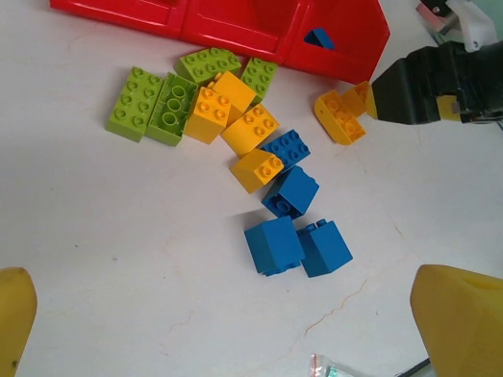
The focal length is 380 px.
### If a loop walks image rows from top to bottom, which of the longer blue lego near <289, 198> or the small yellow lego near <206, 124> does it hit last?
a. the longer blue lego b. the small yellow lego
a. the longer blue lego

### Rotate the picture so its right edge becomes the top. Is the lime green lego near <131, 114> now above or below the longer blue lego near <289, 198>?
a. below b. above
a. below

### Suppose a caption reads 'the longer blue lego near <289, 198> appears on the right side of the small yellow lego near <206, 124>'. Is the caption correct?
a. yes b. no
a. yes

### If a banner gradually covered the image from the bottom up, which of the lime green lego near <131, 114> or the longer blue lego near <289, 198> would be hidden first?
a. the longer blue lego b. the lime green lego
a. the longer blue lego

